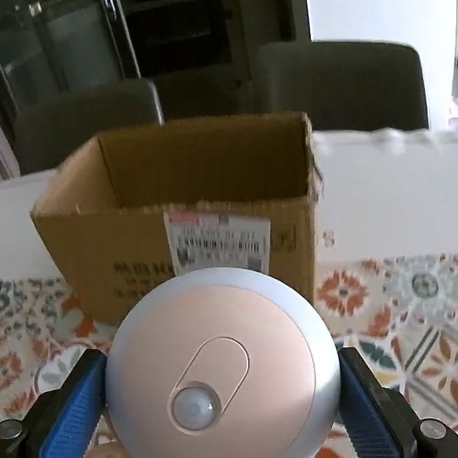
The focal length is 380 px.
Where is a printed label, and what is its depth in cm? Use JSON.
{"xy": [202, 239], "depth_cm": 26.9}
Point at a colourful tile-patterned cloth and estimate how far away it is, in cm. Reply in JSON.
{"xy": [455, 348], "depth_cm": 29.3}
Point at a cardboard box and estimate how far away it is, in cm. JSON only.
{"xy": [208, 190], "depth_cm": 41.2}
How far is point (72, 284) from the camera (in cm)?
34.8
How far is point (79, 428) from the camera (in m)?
0.088
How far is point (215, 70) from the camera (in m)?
2.211
